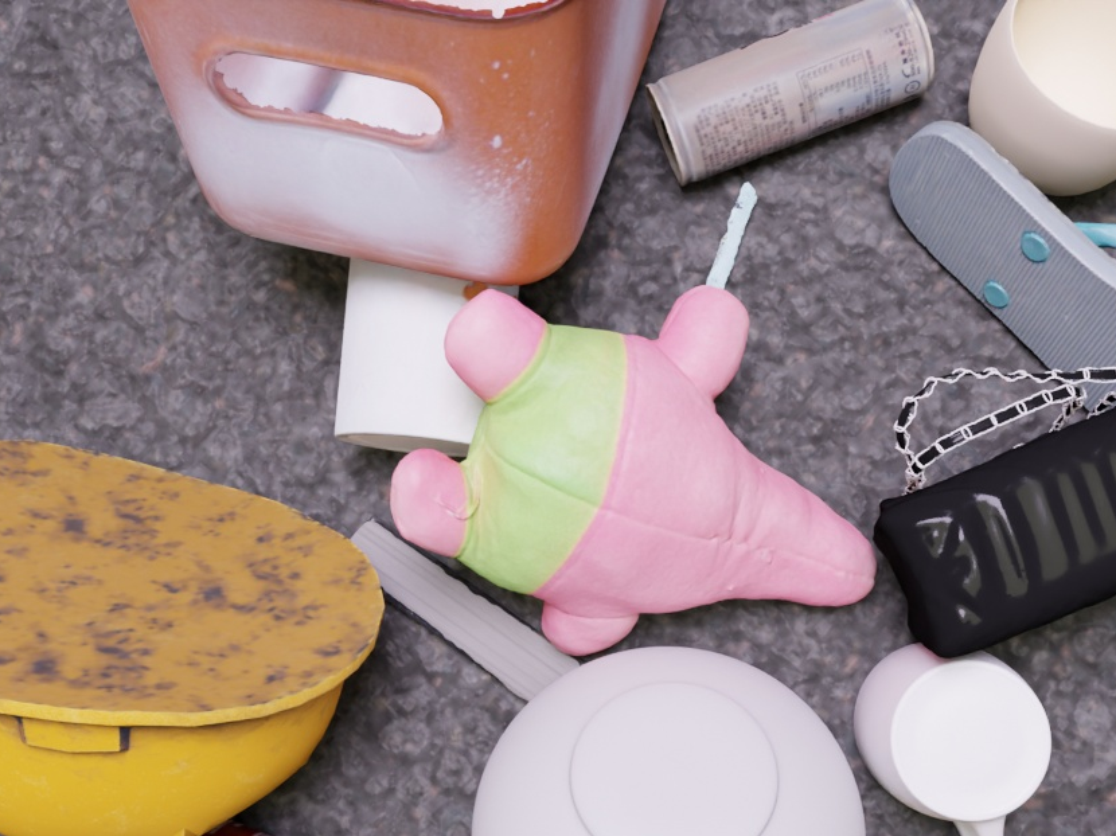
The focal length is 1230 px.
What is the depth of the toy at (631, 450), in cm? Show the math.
Opposite edges: (398, 529), (857, 529)
True size across the view ≈ 21.2 cm
Size in pixels = 857 - 398 = 459 px
Distance from the camera = focal length * true size / size in pixels = 1230 * 21.2 / 459 = 56.8 cm
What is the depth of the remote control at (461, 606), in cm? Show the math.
Opposite edges: (350, 538), (552, 681)
True size across the view ≈ 12.4 cm
Size in pixels = sqrt((552 - 350)^2 + (681 - 538)^2) = 247 px
Distance from the camera = focal length * true size / size in pixels = 1230 * 12.4 / 247 = 61.7 cm
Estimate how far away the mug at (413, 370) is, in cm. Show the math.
Opposite edges: (403, 268), (403, 452)
True size across the view ≈ 9.0 cm
Size in pixels = 452 - 268 = 184 px
Distance from the camera = focal length * true size / size in pixels = 1230 * 9.0 / 184 = 60.2 cm
